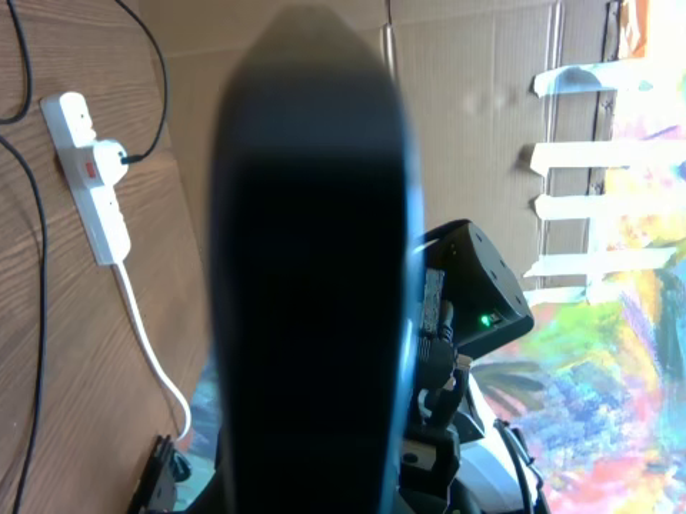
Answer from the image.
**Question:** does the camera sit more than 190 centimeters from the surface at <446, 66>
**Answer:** No.

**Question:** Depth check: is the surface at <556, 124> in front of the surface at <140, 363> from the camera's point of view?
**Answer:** No.

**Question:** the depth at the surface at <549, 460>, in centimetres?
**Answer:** I'd say 133 centimeters.

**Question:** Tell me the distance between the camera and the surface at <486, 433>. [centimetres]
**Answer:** Somewhere near 32 centimeters.

